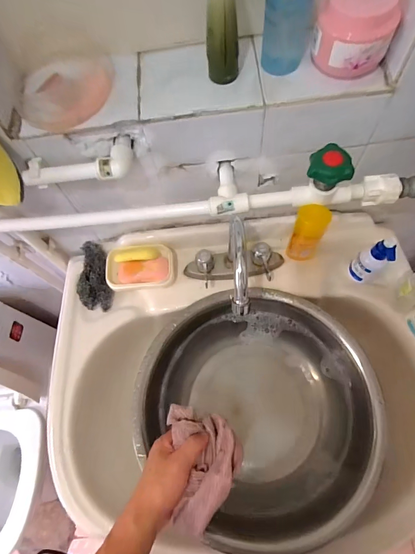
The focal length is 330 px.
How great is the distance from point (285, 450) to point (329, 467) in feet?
0.249

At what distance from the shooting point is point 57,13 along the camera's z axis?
0.441 meters

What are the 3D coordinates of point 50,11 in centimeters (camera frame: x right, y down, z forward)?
(-20.6, -34.8, 43.5)

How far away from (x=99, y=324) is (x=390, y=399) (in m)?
0.539

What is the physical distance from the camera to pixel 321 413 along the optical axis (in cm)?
58.3

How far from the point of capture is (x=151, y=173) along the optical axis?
0.488 metres

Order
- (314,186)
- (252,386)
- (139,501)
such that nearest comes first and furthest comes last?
(139,501), (314,186), (252,386)

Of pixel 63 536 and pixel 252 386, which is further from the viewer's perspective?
pixel 63 536

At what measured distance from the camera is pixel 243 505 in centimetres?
53.6

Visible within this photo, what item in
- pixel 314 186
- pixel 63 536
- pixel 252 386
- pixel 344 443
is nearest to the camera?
pixel 314 186

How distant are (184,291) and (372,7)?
469 millimetres

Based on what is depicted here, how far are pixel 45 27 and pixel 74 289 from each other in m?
0.395

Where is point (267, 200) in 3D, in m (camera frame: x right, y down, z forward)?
(0.084, -0.107, 0.462)

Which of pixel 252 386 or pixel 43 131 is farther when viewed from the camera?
pixel 252 386

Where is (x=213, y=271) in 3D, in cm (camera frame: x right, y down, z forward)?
(1.0, -0.9, 60.3)

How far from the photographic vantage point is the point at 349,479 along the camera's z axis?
51.4 centimetres

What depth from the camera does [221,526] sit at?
0.522 m

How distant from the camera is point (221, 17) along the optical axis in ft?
1.080

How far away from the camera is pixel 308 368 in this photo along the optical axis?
0.603 meters

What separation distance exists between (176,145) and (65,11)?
236 mm

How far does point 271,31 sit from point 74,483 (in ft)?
2.227

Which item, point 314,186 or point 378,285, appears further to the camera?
point 378,285

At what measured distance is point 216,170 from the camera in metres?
0.492
